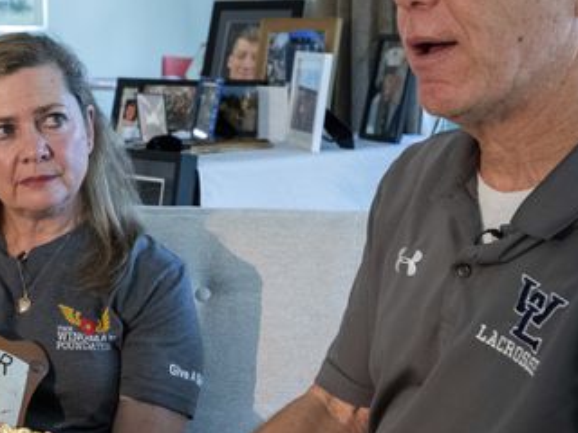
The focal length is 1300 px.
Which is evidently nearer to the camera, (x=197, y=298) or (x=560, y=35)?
(x=560, y=35)

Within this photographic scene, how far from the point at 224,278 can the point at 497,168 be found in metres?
0.72

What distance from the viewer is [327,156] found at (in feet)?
11.1

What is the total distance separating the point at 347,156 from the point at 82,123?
168 centimetres

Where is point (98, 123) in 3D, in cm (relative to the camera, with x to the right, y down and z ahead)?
(-28, -14, 189)

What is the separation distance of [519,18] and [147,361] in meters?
0.72

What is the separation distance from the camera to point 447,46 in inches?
47.6

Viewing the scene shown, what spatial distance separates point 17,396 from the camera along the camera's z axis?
1.64m

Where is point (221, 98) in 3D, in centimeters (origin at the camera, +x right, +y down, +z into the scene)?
(-18, -32, 350)

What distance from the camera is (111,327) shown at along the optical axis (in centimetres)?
170

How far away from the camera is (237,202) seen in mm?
3134

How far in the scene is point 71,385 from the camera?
1676 mm

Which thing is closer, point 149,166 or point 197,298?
point 197,298

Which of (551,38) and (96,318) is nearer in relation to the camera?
(551,38)

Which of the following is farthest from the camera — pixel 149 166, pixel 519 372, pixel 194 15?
pixel 194 15

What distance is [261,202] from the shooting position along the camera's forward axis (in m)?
3.19

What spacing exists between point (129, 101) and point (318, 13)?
42.2 inches

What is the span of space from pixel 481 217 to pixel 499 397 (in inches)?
8.4

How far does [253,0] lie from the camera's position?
422 centimetres

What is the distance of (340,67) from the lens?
416cm

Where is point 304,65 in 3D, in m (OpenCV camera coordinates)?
(0.04, -0.40, 3.45)

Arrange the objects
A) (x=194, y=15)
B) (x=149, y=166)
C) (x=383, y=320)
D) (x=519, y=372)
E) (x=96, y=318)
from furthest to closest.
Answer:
1. (x=194, y=15)
2. (x=149, y=166)
3. (x=96, y=318)
4. (x=383, y=320)
5. (x=519, y=372)
